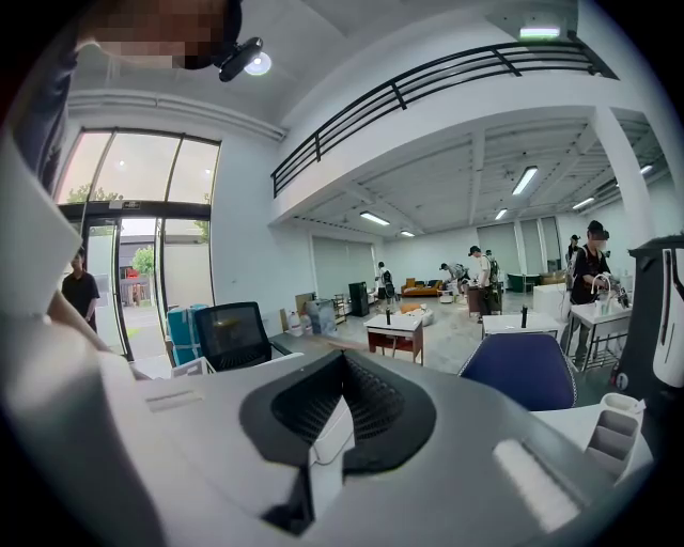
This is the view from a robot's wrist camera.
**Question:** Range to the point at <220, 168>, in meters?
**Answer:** 2.48 m

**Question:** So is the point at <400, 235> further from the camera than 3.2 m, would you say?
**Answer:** yes

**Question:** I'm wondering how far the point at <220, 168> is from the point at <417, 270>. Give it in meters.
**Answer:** 6.97 m

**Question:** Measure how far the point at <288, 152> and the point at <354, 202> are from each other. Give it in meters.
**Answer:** 2.02 m

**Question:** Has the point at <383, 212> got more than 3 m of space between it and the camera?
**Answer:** yes

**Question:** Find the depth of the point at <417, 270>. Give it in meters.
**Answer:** 6.20 m

